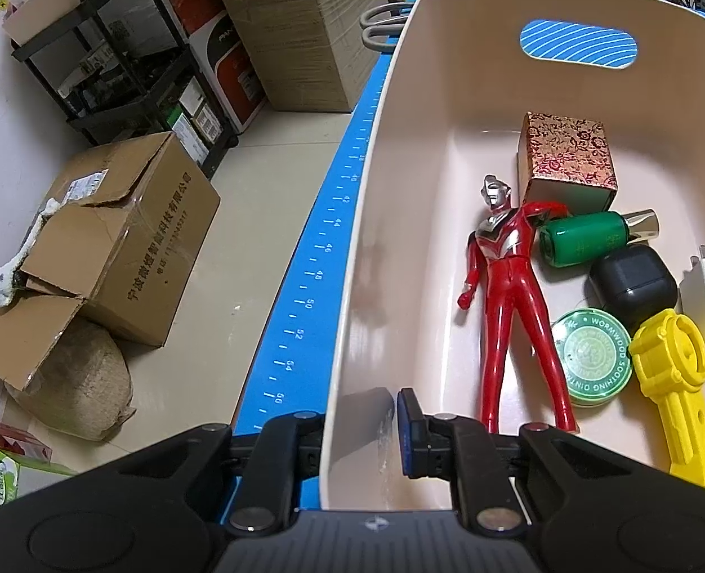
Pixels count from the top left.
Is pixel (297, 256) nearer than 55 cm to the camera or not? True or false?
True
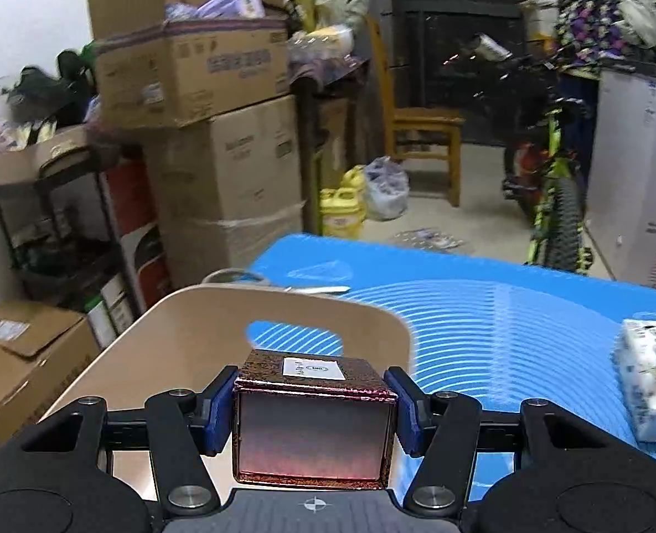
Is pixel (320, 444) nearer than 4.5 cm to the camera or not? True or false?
False
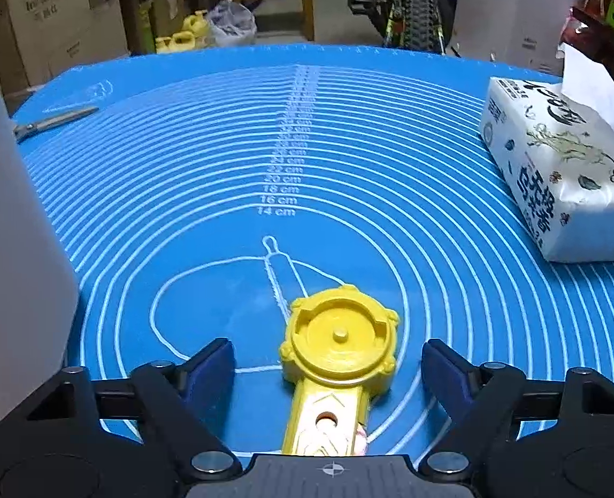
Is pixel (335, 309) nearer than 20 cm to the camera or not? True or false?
True
